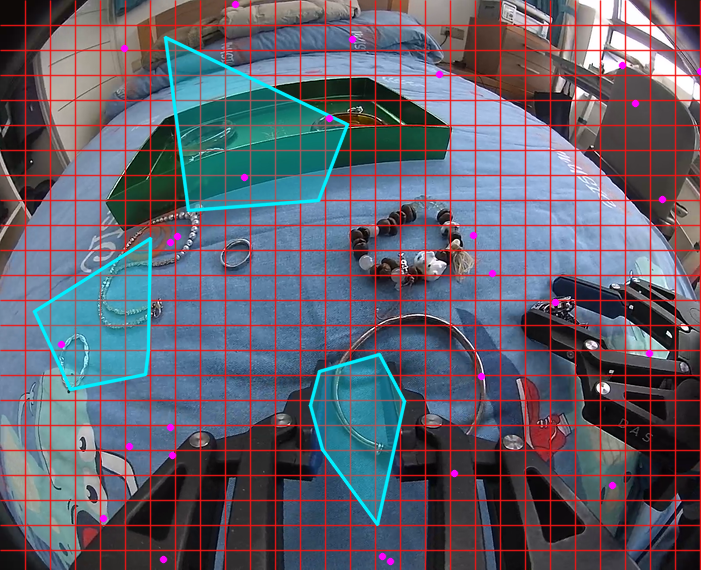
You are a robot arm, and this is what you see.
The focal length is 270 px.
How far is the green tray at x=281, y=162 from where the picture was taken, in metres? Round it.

0.18

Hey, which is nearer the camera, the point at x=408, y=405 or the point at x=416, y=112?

point at x=408, y=405

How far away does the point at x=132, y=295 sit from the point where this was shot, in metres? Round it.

0.13

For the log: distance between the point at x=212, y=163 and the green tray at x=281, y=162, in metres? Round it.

0.05

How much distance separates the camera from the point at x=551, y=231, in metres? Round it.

0.18

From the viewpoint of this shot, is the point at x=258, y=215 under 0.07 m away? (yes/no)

no

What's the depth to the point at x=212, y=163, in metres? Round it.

0.16

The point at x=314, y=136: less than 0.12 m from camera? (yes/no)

no

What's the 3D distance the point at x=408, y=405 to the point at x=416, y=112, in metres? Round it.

0.28

